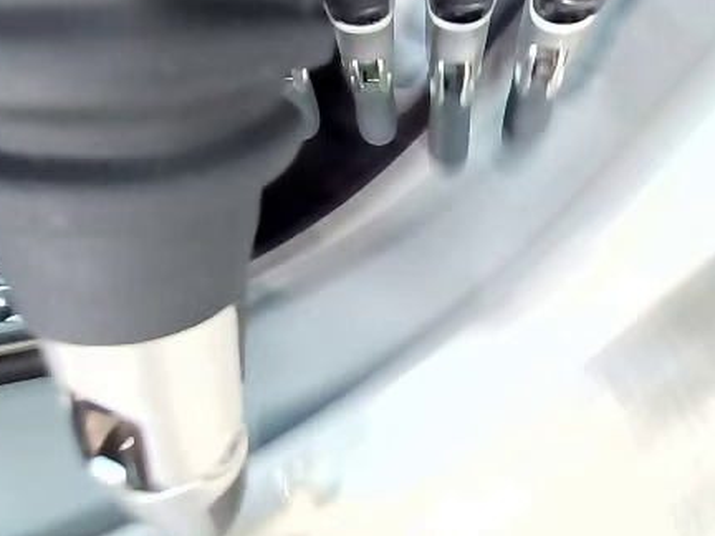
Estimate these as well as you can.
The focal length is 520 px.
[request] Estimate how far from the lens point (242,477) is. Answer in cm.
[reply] That's 11.5 cm.
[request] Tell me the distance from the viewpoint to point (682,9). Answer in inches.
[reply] I'd say 5.5 in.
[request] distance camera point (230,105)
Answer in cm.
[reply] Close to 7.1 cm.
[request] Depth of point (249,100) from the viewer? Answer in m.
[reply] It's 0.073 m away.
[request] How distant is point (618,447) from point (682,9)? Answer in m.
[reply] I'd say 0.171 m.
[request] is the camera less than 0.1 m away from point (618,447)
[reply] no
